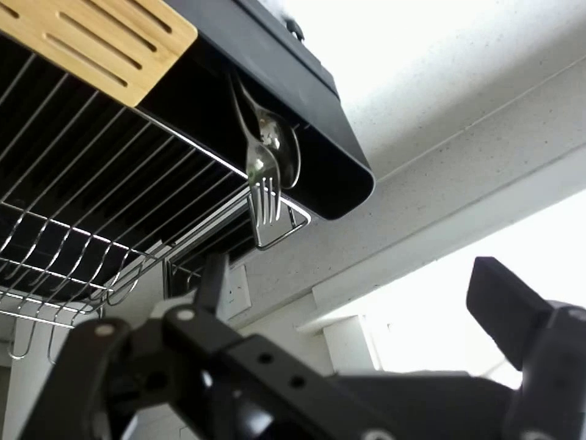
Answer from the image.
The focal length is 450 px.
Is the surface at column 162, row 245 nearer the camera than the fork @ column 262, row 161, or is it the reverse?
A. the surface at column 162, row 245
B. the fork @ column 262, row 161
B
